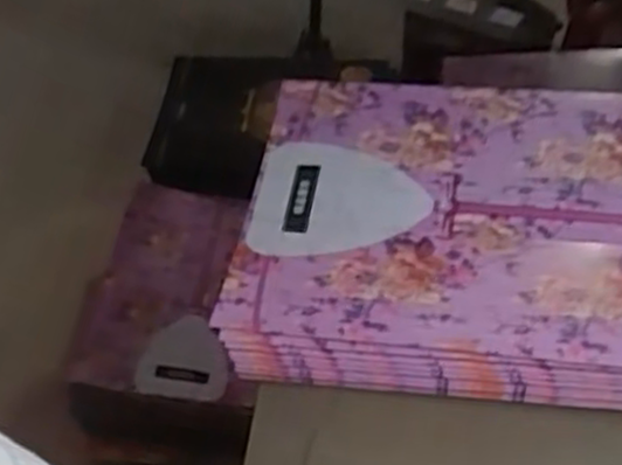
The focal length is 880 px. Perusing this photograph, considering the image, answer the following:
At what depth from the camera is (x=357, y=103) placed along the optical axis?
31.43 inches

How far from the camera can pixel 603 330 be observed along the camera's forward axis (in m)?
0.59

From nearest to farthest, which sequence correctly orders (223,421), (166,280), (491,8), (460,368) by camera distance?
(460,368)
(223,421)
(166,280)
(491,8)

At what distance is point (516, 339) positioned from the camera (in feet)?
1.96

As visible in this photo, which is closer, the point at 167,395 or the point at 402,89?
the point at 402,89

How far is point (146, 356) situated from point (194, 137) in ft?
1.71

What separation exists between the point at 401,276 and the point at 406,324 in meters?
0.05

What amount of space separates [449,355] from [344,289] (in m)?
0.09

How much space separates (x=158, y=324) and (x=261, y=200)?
61.0 cm

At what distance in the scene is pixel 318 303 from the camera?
0.63m

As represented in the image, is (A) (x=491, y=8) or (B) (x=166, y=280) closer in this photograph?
(B) (x=166, y=280)

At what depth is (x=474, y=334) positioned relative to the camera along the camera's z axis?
60.0 cm

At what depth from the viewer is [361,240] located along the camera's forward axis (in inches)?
26.93

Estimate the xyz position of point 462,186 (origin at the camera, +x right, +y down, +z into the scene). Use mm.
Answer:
(121, -36, 714)

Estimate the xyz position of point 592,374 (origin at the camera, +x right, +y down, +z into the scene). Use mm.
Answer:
(186, 94, 580)

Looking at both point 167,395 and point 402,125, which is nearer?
point 402,125

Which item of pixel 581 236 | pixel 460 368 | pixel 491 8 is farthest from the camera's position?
pixel 491 8

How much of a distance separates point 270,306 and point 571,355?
0.688 ft

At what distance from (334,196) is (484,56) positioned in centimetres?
99.9

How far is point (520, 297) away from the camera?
626 mm

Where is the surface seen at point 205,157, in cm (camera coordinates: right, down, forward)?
(-19.2, -13.5, 162.8)

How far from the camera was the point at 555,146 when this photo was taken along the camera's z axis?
73.9 cm

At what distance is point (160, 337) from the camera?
4.140ft
